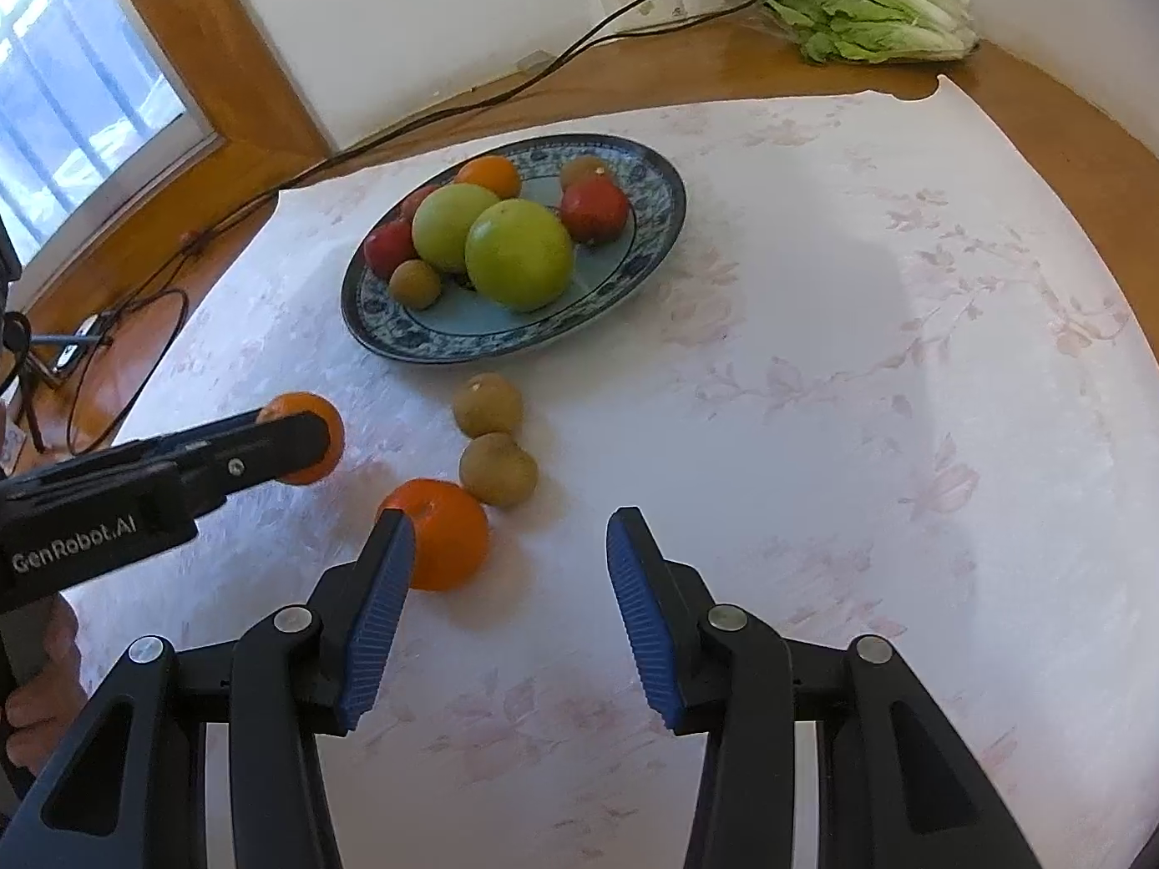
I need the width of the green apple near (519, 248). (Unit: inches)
1.7 inches

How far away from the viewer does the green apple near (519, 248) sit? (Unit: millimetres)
193 millimetres

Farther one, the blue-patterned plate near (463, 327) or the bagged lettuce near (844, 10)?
The bagged lettuce

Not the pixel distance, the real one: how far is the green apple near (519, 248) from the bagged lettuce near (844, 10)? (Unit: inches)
15.2 inches

